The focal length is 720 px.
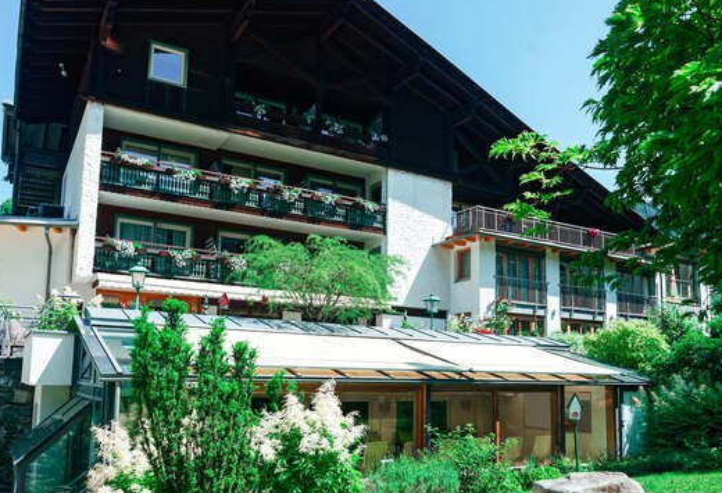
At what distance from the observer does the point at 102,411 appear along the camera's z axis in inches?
481

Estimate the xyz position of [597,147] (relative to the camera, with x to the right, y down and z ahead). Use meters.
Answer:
(2.89, -1.20, 8.73)

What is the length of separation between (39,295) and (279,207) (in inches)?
344

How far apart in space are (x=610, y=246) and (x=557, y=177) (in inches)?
55.1

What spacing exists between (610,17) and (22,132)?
94.8ft

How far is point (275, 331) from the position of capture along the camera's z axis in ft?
55.4

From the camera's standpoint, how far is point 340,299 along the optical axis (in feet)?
73.5

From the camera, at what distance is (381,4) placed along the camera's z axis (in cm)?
2808

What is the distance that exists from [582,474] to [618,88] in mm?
7009

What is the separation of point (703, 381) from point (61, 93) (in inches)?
959

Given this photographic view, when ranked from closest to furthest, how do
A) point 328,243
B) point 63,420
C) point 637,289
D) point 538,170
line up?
point 538,170, point 63,420, point 328,243, point 637,289

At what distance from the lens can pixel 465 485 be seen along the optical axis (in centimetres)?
1348

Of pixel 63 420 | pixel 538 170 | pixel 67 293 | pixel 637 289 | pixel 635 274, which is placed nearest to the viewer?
pixel 635 274

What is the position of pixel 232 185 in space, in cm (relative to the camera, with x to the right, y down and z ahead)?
(-458, -218, 2543)

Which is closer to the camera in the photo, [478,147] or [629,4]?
[629,4]

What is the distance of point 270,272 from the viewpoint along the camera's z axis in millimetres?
22869

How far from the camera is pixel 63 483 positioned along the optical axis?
12110 millimetres

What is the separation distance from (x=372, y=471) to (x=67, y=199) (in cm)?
1742

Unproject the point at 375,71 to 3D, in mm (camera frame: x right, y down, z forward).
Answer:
(615, -7379, 30025)

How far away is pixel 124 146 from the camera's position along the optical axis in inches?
982

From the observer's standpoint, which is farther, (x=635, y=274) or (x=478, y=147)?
(x=478, y=147)

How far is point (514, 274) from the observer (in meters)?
30.9

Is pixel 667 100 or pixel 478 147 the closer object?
pixel 667 100
